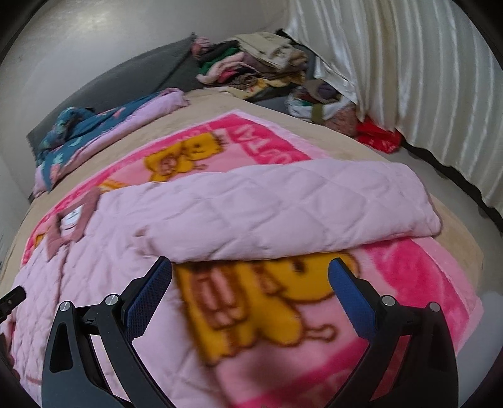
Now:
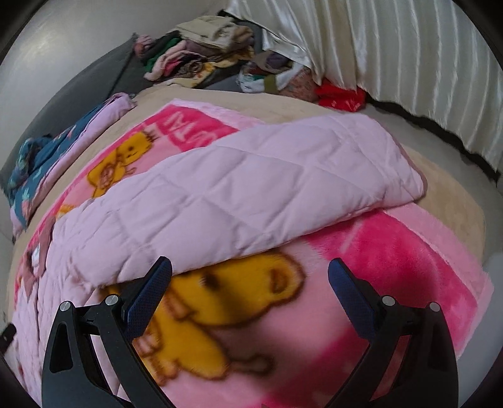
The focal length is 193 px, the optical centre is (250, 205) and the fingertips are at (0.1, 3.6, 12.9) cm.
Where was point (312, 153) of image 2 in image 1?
[372, 190]
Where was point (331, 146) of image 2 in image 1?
[384, 187]
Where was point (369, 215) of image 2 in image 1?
[402, 239]
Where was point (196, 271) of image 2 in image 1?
[288, 258]
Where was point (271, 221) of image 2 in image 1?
[347, 230]
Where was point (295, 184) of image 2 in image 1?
[362, 209]
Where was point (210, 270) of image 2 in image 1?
[298, 258]
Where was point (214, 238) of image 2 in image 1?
[311, 236]
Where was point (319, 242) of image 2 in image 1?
[371, 251]
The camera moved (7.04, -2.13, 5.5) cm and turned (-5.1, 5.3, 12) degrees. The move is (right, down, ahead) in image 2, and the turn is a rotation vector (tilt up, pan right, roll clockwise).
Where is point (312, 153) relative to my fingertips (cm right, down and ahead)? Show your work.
Same point in image 1: (372, 190)
Lens distortion: too large to triangulate
Depth ≈ 16.5 cm
Right of the camera ≈ 5.7 cm
Down from the camera ≈ -4.7 cm
Offset = (right, down, depth) − fingertips = (5.7, -4.7, 16.5) − (0.1, 3.6, 12.9) = (5.6, -8.3, 3.6) cm
If I closed now, would that point be between the fingertips? no
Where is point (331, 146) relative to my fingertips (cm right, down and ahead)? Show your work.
Same point in image 1: (384, 187)
Lens distortion: too large to triangulate
Depth ≈ 16.5 cm
Right of the camera ≈ 7.6 cm
Down from the camera ≈ -5.6 cm
Offset = (right, down, depth) − fingertips = (7.6, -5.6, 16.5) − (0.1, 3.6, 12.9) = (7.5, -9.2, 3.6) cm
If I closed now, would that point be between the fingertips? no
